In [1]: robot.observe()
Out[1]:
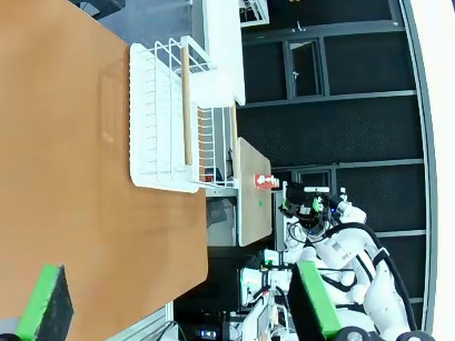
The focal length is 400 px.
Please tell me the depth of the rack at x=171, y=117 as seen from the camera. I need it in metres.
0.97 m
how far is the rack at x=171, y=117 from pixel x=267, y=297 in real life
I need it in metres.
1.84 m
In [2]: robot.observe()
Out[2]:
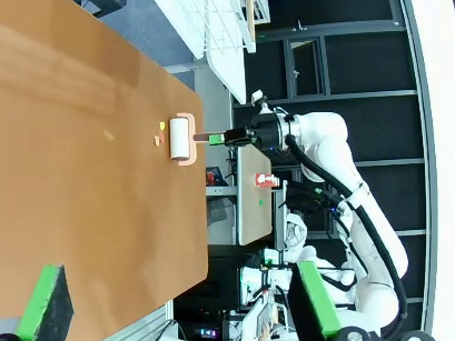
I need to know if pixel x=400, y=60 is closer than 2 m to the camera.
No
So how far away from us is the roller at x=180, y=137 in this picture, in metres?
1.01 m
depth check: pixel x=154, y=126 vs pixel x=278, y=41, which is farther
Pixel x=278, y=41
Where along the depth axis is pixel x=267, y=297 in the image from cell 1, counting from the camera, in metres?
2.50 m
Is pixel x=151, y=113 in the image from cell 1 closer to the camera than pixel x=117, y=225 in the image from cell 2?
No
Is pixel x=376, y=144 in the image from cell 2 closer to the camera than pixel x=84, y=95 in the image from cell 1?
No
